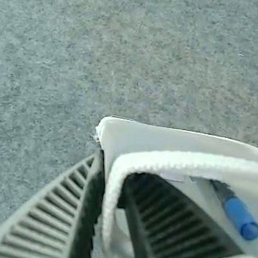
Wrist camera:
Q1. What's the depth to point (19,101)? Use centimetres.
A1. I'd estimate 30.7 centimetres.

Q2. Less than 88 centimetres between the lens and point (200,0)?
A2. yes

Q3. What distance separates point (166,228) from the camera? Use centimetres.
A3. It's about 9.9 centimetres away.

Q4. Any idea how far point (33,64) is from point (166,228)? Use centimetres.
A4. 25.9 centimetres

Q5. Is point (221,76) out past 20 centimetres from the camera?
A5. yes

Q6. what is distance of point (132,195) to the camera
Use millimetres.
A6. It's about 115 millimetres away.

